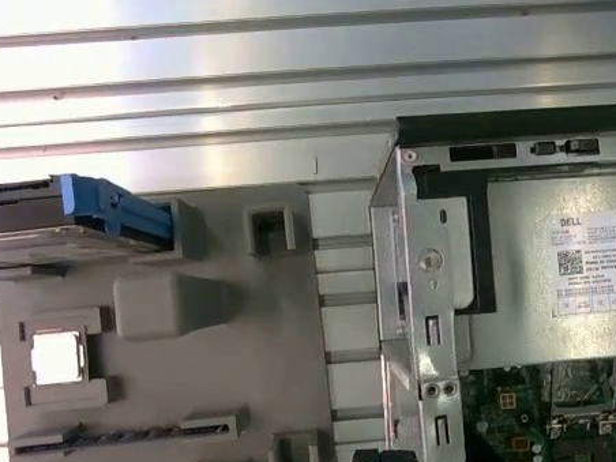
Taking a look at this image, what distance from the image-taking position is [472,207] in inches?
8.17

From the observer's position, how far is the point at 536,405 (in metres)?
0.341

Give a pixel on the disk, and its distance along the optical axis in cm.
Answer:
(45,222), 23.0 cm

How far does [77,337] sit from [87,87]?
0.175m

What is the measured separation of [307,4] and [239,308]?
0.726ft

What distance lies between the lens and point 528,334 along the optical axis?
0.212m

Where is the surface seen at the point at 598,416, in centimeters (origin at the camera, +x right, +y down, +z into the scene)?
(19.2, 12.2, 33.4)

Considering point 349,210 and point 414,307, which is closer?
point 414,307

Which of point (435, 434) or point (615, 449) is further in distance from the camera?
point (615, 449)

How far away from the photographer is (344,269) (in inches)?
14.84

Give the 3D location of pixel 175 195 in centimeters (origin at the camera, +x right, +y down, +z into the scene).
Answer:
(-9.2, -2.4, 38.6)

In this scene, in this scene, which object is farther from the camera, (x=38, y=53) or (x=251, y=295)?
(x=38, y=53)

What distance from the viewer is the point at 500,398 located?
34.0cm

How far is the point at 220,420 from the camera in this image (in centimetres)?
33.9

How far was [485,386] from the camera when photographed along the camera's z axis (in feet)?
1.130

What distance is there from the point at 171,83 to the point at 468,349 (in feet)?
0.946

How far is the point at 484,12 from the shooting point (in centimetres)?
39.2

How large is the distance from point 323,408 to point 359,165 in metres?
0.170
